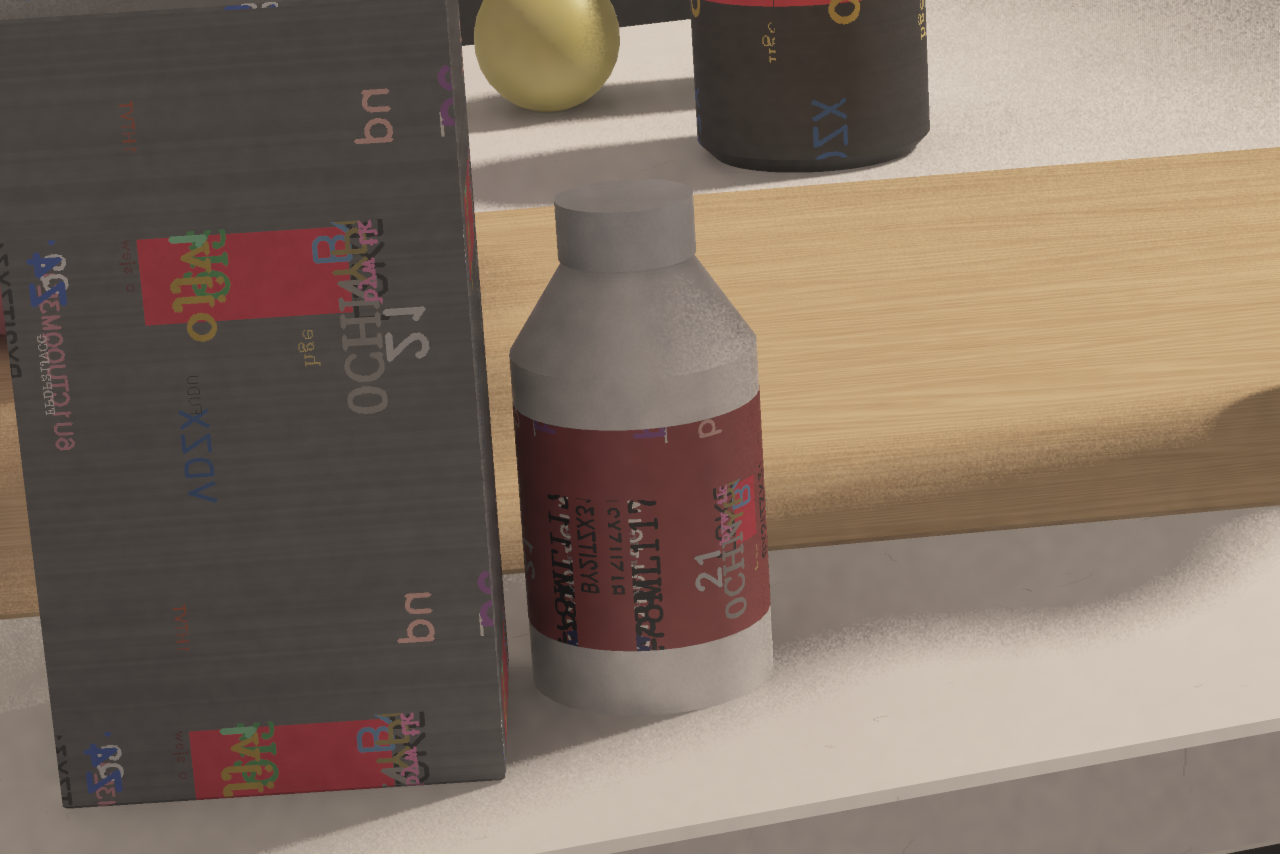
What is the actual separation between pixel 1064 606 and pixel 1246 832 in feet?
0.282

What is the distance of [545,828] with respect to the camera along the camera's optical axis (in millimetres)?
697

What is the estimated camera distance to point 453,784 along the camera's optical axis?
722mm

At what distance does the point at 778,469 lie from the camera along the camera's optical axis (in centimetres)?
90.4

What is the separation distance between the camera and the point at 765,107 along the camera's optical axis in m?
1.215

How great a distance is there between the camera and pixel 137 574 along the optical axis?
2.315 ft

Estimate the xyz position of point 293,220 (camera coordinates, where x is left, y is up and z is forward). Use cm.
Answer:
(6.8, 4.1, 68.4)

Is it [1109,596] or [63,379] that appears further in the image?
[1109,596]

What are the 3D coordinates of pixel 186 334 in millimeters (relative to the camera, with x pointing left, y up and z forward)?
(90, 18, 691)

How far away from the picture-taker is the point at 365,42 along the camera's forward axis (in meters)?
0.674

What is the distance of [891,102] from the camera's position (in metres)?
1.220

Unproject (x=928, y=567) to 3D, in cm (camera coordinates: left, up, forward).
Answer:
(-6.9, -3.4, 83.0)

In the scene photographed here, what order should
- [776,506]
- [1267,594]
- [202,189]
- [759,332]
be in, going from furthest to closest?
1. [759,332]
2. [776,506]
3. [1267,594]
4. [202,189]

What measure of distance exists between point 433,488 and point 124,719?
3.21 inches

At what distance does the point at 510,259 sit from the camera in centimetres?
112.8

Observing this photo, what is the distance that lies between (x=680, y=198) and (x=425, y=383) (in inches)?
3.09

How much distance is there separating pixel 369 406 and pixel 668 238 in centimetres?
8.0

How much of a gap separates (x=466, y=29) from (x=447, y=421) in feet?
3.040

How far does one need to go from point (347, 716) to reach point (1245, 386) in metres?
0.332

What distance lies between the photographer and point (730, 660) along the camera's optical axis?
754mm

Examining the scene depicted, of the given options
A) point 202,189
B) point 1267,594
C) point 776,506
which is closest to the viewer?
point 202,189

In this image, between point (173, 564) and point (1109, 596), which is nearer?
point (173, 564)

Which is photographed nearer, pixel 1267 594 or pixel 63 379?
pixel 63 379
